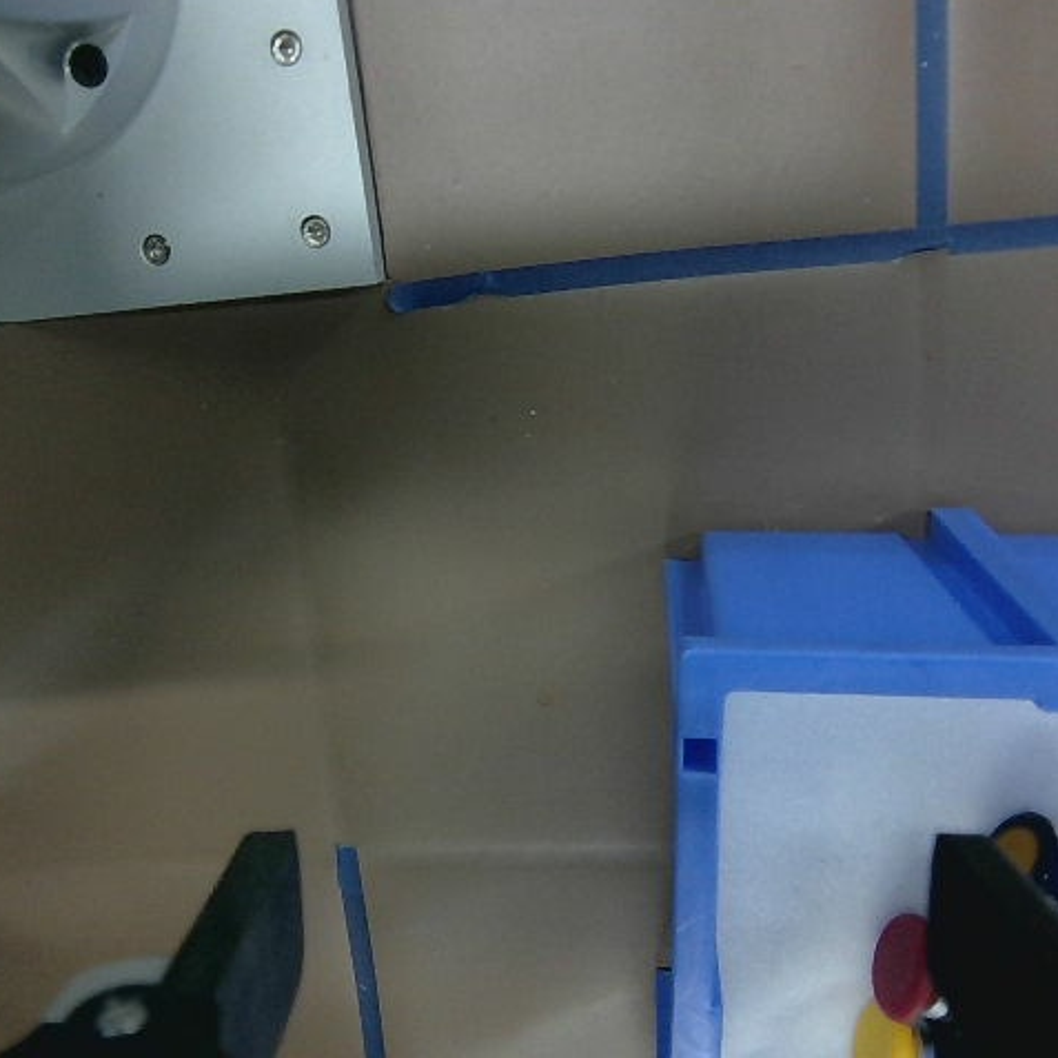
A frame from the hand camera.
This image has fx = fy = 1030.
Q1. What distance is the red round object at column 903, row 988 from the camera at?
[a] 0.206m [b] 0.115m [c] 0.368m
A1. c

